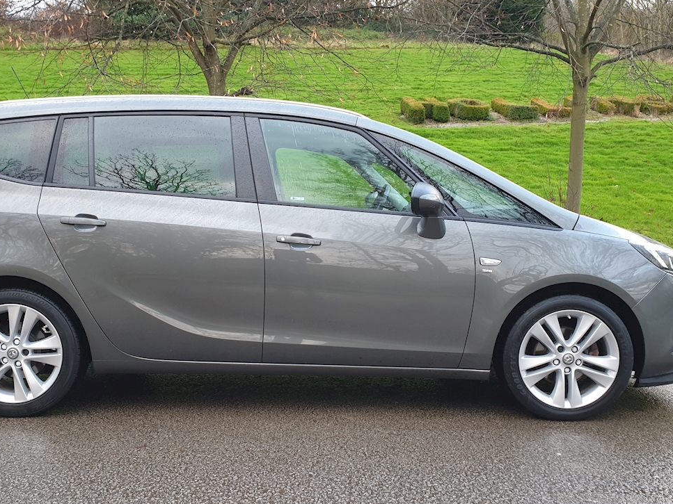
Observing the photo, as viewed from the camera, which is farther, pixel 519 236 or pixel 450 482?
pixel 519 236

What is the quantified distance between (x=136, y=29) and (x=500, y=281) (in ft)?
20.8

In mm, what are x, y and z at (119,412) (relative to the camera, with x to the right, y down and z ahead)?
(-1287, 953, 4658)

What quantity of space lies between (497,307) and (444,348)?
15.0 inches

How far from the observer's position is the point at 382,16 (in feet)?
30.0

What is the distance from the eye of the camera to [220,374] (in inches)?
190

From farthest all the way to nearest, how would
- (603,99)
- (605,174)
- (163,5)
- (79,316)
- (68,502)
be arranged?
1. (603,99)
2. (605,174)
3. (163,5)
4. (79,316)
5. (68,502)

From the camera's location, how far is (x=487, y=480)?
3.83 metres

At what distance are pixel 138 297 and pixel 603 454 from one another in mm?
2658

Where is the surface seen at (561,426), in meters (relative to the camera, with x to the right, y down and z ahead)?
(1.29, 1.00, 4.62)

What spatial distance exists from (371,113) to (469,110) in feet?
8.40

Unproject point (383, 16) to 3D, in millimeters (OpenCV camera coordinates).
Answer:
(536, -2686, 9142)

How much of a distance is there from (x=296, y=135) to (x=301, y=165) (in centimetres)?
19

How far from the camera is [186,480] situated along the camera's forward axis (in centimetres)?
373

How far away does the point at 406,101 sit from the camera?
21.2 m

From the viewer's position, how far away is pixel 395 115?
21.6m

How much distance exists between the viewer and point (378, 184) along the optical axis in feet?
15.5

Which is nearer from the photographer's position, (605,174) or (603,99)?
(605,174)

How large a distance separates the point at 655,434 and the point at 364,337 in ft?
5.62

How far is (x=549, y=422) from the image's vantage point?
4.68 m

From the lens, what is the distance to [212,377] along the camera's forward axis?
17.9ft

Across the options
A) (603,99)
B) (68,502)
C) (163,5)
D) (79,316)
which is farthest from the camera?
(603,99)
